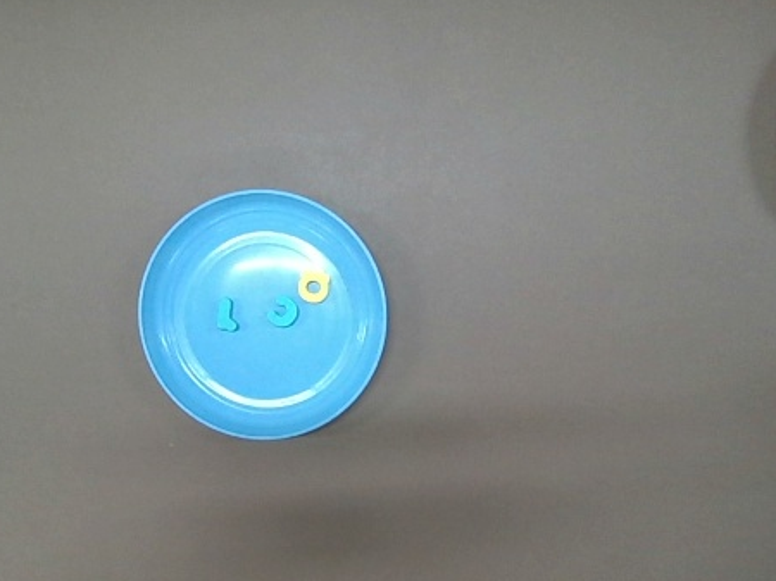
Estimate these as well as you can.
Teleop here, how wide is the blue plate at (x=261, y=306) so I can set the jaws? A rough figure will do. 197 millimetres
